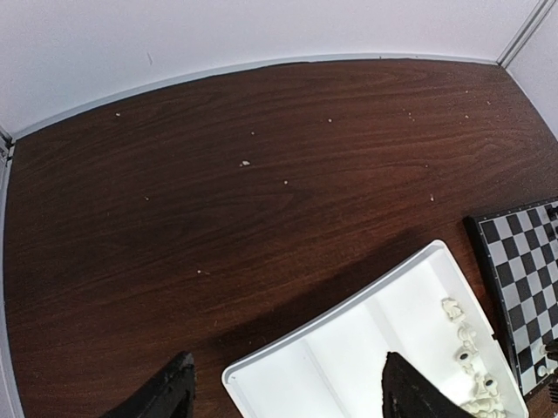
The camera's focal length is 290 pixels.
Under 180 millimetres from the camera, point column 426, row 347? no
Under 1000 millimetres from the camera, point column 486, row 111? yes
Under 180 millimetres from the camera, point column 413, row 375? yes
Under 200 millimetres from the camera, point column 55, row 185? no
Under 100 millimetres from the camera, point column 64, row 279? no
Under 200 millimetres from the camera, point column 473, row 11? no
